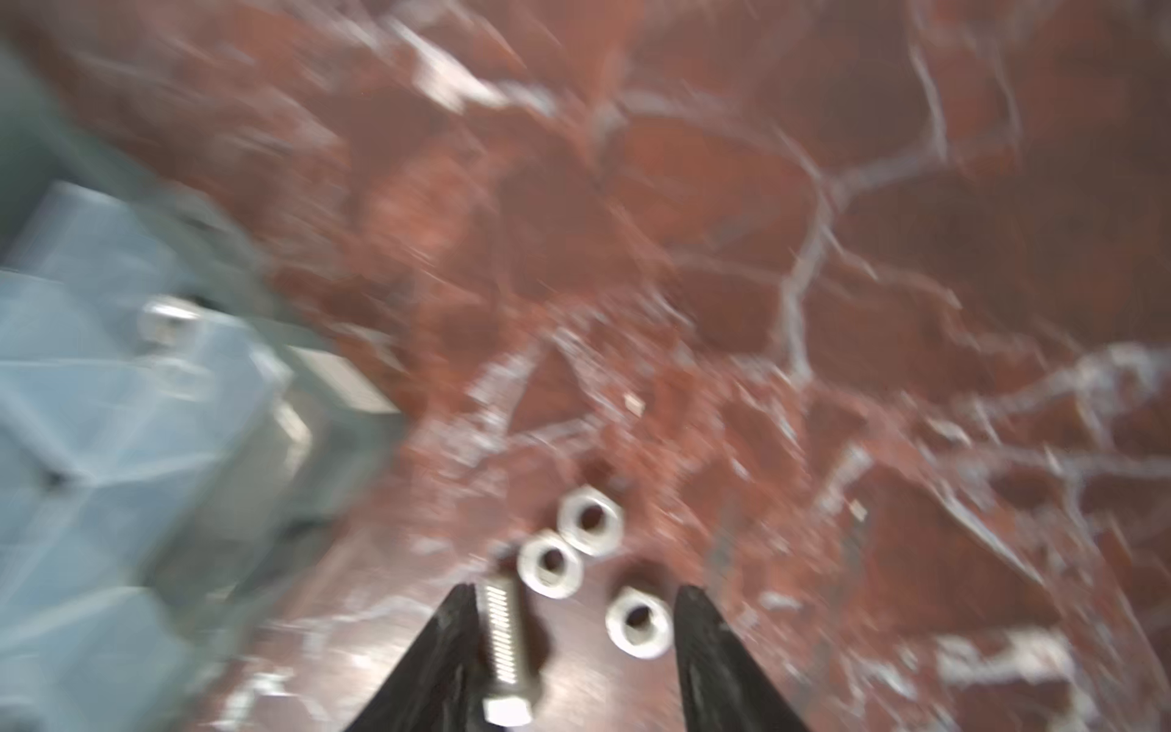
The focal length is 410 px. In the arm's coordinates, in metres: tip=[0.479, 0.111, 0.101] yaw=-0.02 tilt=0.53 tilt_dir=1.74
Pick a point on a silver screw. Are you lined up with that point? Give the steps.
Silver screw: pixel (507, 640)
Where the gripper would land: (587, 507)
Gap right in the image ~ -0.033 m
Gap up in the image ~ -0.051 m
Image right, in the arm's axes = (cos(yaw), sin(yaw)) = (cos(-0.02), sin(-0.02)) = (1.000, -0.020)
Image up, in the arm's axes = (-sin(yaw), cos(yaw)) = (0.020, 1.000)
Move = gap right * image right + gap up * image up = -0.033 * (1.000, -0.020) + (-0.051) * (0.020, 1.000) = (-0.034, -0.050) m
New position = tip + move = (0.479, 0.111) + (-0.034, -0.050) = (0.445, 0.061) m
Distance to move = sqrt((-0.034)**2 + (-0.050)**2) = 0.060 m
Lined up (within 0.02 m)? 0.060 >= 0.02, so no
